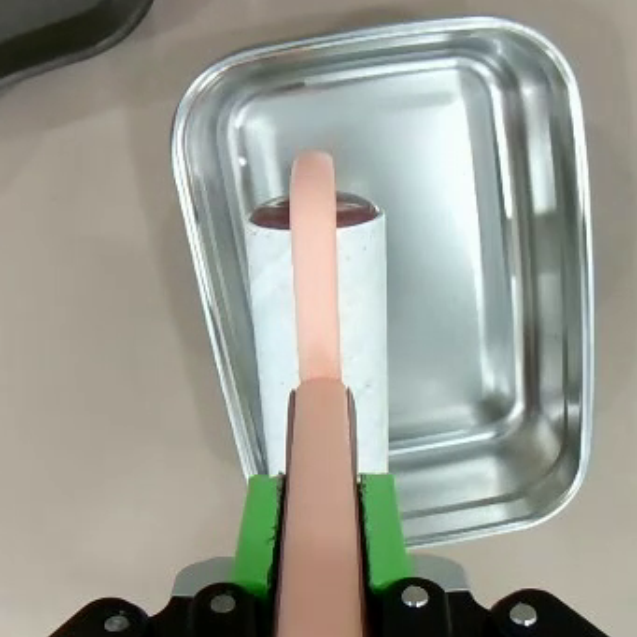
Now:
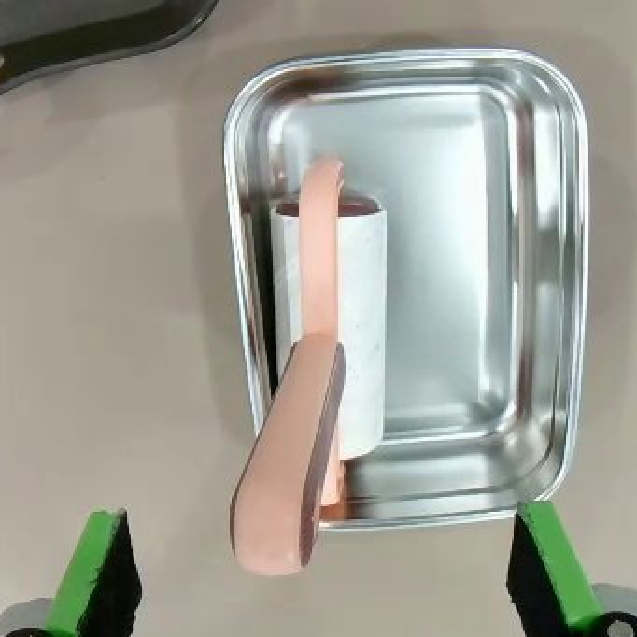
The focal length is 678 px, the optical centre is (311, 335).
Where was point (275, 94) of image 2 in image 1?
[230, 89]
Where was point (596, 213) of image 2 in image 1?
[596, 191]
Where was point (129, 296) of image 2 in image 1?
[98, 321]
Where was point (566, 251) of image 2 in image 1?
[567, 235]
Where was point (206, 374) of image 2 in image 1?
[188, 396]
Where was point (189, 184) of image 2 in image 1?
[149, 195]
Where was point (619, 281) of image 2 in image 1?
[626, 259]
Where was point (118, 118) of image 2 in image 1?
[66, 132]
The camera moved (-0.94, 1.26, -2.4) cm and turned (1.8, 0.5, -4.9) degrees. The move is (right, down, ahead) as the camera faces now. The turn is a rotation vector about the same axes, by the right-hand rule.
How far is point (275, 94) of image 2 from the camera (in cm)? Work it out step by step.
Match in image 1: (230, 89)
Lens distortion: too large to triangulate
Depth by eye ≈ 24.4 cm
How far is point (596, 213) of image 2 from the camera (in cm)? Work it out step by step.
Match in image 1: (596, 191)
Lens distortion: too large to triangulate
Depth by eye ≈ 28.5 cm
